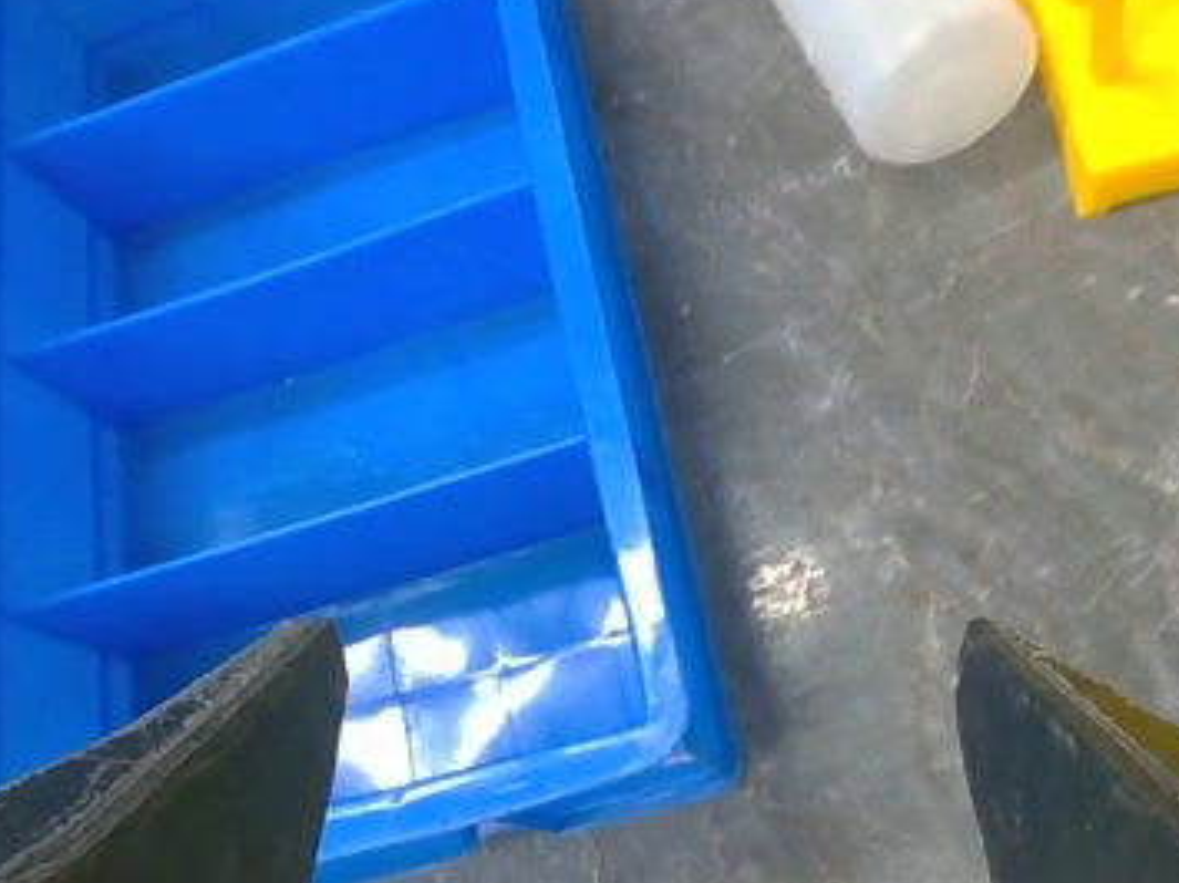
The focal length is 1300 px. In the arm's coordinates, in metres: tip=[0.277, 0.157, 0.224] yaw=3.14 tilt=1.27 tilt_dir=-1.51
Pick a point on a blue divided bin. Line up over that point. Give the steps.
Blue divided bin: pixel (283, 336)
Spot straight below the gripper: (833, 876)
Gap right in the picture ~ -0.159 m
Gap up in the picture ~ 0.166 m
Picture right, in the arm's axes = (cos(yaw), sin(yaw)) = (cos(3.14), sin(3.14)) = (-1.000, 0.002)
Picture up, in the arm's axes = (-sin(yaw), cos(yaw)) = (-0.002, -1.000)
Move = gap right * picture right + gap up * picture up = -0.159 * (-1.000, 0.002) + 0.166 * (-0.002, -1.000) = (0.159, -0.166) m
Goal = tip + move = (0.277, 0.157) + (0.159, -0.166) = (0.436, -0.009) m
Length of the move = sqrt(0.159**2 + (-0.166)**2) = 0.230 m
Already lined up (within 0.02 m)? 0.230 >= 0.02, so no
